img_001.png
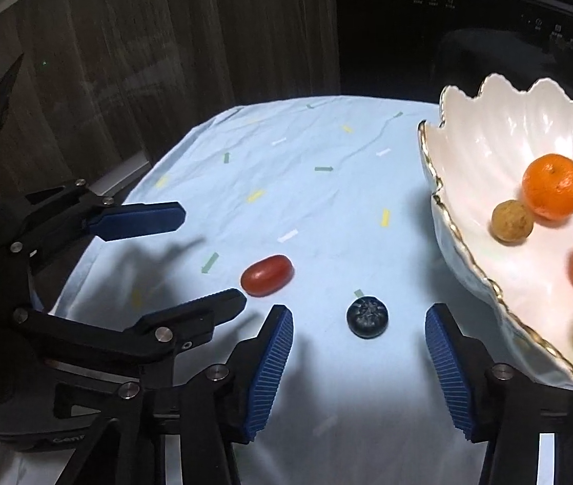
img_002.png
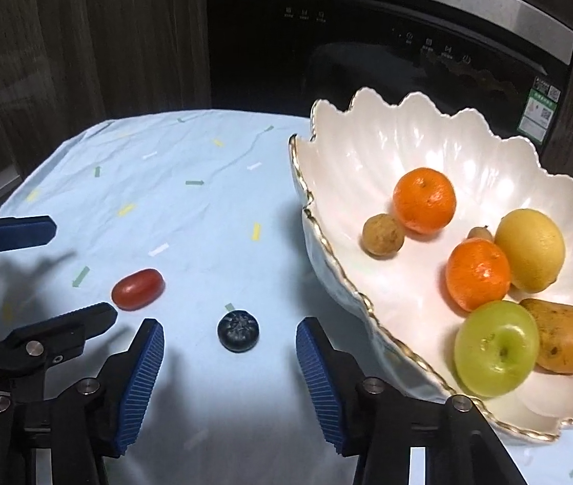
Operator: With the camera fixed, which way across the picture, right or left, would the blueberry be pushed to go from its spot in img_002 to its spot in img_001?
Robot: Right
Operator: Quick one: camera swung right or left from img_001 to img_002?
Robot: Right
